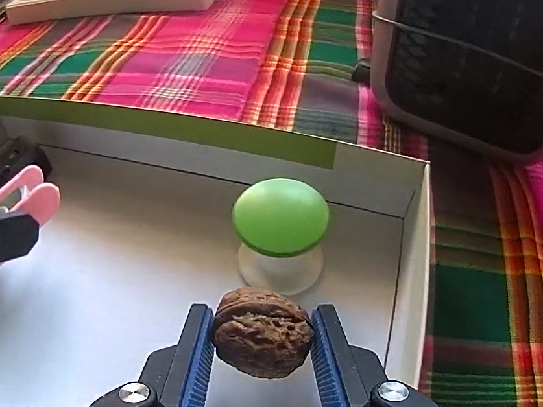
- How wide is the walnut near (x=262, y=332), so I know how far to open the claw? A rough figure will do.
- 3 cm.
- How wide is the green-capped knob near (x=280, y=218), so I know how far to open the claw?
Options: 14 cm | 7 cm | 3 cm | 29 cm
- 3 cm
- Depth to the walnut near (x=262, y=332), please.
Options: 11 cm | 5 cm | 7 cm
- 11 cm
- Find the depth of the shallow white box near (x=50, y=330).
Options: 27 cm | 14 cm
- 14 cm
- How far away from the viewer does the green-capped knob near (x=280, y=218) sit?
Options: 20 cm | 13 cm
- 13 cm
